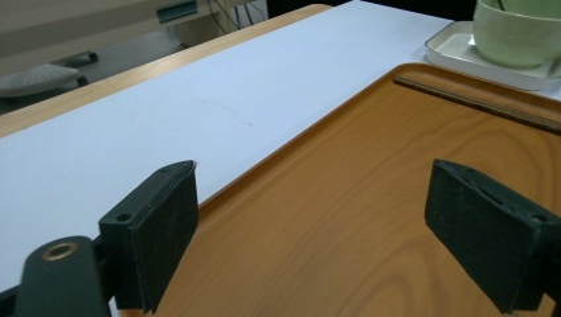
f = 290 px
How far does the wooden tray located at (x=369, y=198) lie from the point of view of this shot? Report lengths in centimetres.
21.0 centimetres
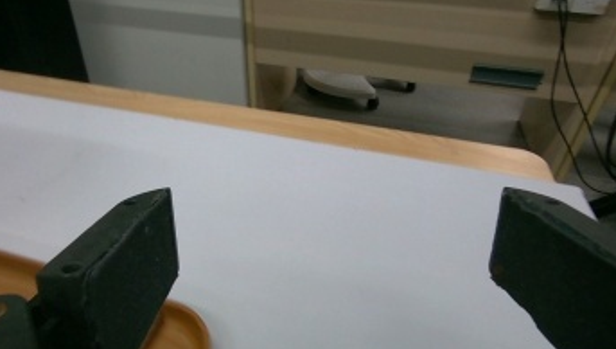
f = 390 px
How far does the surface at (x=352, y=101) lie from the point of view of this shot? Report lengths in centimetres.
195.1 centimetres
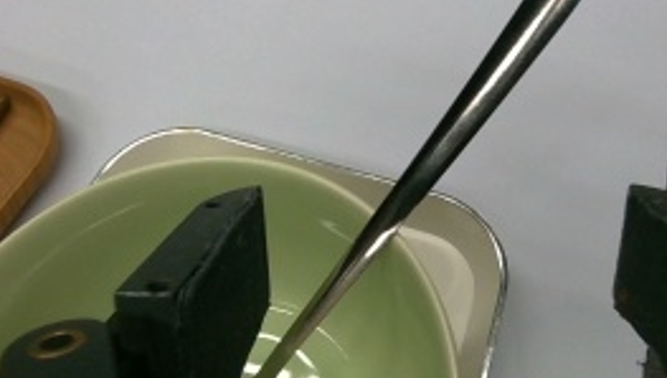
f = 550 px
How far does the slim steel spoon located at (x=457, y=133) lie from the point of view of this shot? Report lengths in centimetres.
11.6 centimetres
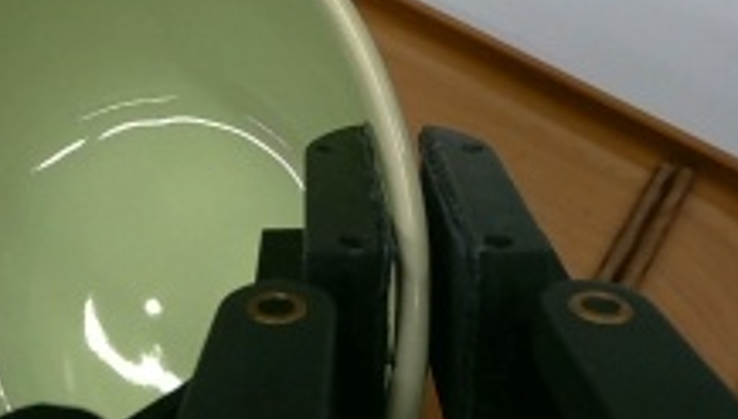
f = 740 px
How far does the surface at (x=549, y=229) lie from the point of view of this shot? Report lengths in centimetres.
20.1 centimetres
